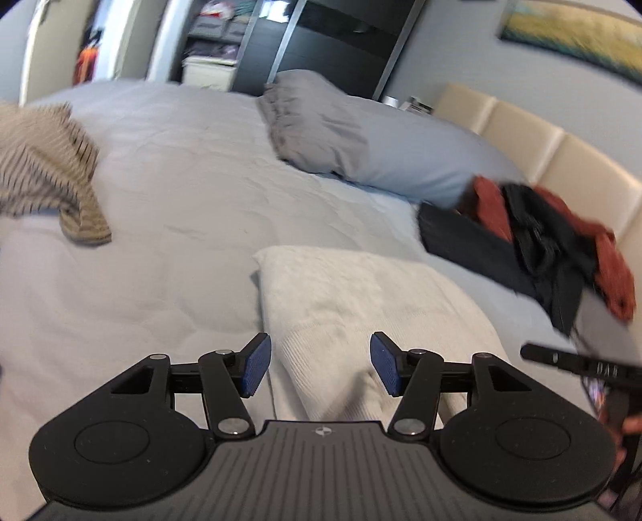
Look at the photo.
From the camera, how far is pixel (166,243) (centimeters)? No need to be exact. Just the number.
30

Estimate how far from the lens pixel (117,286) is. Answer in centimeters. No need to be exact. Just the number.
23

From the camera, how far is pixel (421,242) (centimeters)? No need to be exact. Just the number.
57

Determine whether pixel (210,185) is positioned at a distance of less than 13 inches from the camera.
no

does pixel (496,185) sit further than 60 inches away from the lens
no

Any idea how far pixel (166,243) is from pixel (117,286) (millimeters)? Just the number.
85

